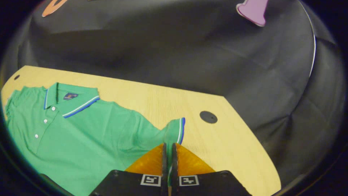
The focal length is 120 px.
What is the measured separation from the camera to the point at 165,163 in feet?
0.302

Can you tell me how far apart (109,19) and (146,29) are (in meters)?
0.136

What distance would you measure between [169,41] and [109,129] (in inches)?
12.60

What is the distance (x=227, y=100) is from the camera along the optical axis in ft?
1.554

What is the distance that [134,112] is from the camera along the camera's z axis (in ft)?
0.789

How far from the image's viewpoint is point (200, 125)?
10.73 inches

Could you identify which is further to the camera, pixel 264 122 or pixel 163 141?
pixel 264 122

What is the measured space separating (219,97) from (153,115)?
302mm

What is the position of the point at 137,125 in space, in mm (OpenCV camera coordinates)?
(-72, 61, 215)

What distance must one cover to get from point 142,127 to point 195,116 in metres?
0.147

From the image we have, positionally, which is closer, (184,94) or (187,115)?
(187,115)

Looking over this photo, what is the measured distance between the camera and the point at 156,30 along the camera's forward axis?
0.293 m

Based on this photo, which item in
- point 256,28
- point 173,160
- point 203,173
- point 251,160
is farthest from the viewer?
point 256,28

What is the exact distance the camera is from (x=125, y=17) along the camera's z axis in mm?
246

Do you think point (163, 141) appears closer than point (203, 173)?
No

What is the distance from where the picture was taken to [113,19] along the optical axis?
24.0cm

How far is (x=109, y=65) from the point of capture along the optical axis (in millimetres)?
353

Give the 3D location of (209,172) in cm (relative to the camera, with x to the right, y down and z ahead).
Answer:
(2.8, 6.5, 6.7)

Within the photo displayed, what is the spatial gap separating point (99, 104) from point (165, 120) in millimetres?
165

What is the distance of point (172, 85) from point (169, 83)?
0.014m

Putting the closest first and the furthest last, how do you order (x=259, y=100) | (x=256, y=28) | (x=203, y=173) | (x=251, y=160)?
(x=203, y=173)
(x=251, y=160)
(x=256, y=28)
(x=259, y=100)

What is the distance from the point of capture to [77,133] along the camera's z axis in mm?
142

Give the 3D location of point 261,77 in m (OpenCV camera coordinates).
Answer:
(0.361, -0.092, 0.370)
